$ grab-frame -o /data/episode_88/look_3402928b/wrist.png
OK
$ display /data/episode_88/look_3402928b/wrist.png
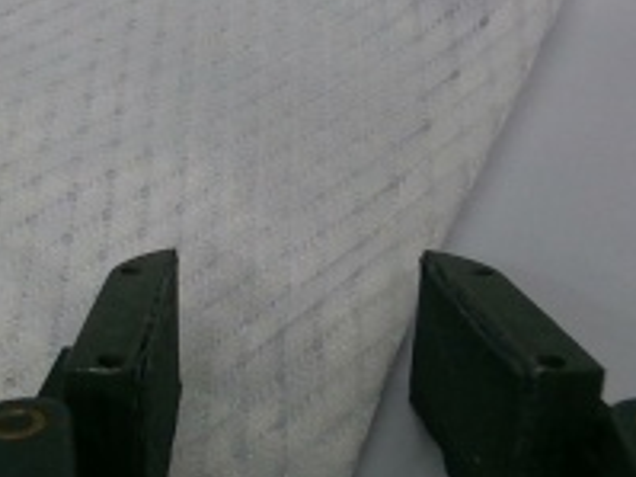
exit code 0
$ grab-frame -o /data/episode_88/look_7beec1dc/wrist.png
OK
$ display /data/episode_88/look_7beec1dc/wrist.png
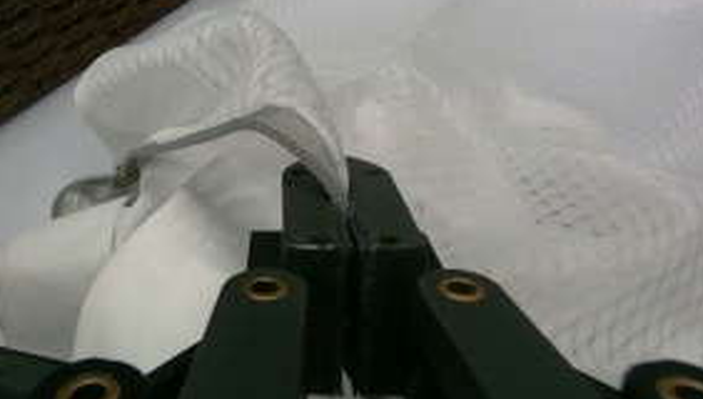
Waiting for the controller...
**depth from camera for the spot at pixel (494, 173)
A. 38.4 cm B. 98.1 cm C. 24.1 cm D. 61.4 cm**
C.

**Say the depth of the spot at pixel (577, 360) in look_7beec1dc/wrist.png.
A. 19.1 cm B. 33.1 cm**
A.

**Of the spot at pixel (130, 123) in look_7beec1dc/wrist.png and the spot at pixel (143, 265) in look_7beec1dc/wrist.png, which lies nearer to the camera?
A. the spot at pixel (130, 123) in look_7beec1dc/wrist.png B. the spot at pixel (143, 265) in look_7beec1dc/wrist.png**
B.

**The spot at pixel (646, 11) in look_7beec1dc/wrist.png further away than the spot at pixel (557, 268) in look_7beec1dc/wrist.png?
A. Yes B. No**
A.

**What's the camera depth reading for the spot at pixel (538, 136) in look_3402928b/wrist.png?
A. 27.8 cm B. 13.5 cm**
B.

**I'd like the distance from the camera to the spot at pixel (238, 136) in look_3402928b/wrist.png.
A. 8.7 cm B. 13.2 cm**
B.

